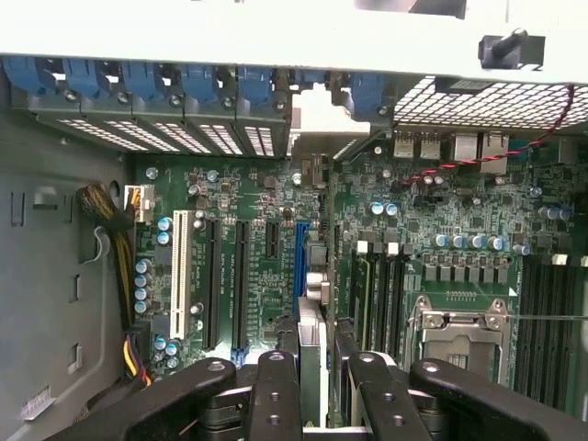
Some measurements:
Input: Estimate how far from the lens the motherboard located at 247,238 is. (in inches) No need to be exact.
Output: 10 inches.
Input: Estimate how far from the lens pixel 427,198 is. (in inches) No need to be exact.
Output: 9 inches.
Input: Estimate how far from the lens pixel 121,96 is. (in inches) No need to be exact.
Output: 5 inches.
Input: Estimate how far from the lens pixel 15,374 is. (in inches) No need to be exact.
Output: 6 inches.
